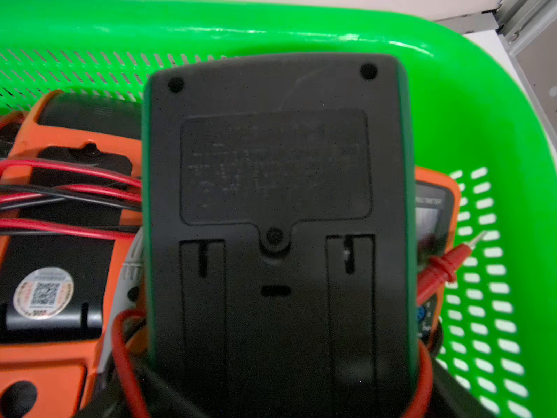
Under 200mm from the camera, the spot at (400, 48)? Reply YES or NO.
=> YES
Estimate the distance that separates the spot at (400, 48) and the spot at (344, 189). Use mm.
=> Approximately 94mm.
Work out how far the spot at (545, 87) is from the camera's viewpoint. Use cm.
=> Roughly 26.5cm.
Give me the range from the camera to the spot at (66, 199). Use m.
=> Approximately 0.105m.
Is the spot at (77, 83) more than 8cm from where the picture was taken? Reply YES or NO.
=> YES
